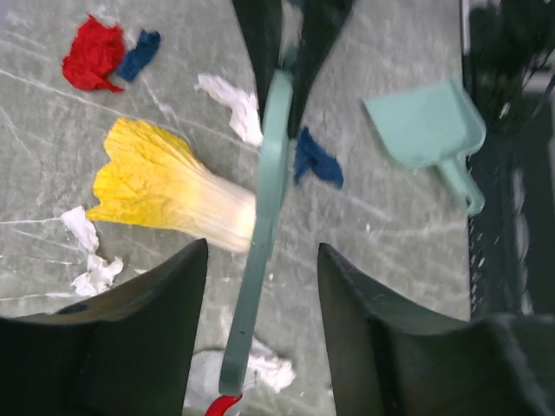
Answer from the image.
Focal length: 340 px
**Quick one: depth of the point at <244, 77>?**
49.9 centimetres

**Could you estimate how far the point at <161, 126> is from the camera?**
48.0 centimetres

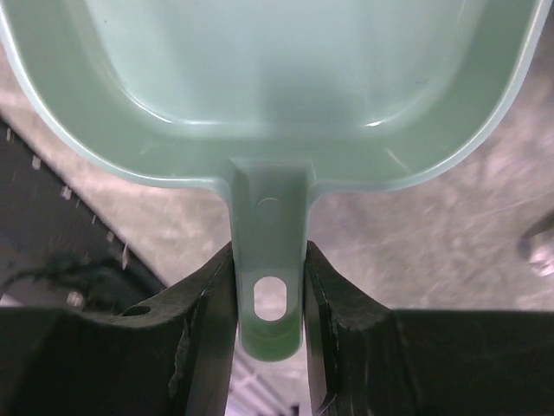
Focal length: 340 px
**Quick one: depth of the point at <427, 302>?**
24.8 centimetres

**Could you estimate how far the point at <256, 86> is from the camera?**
12.2 centimetres

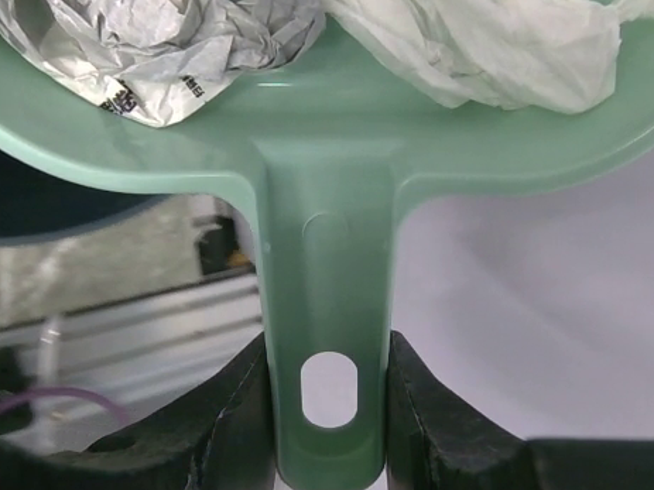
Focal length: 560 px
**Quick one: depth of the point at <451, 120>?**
12.1 centimetres

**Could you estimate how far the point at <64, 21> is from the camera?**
10.9 centimetres

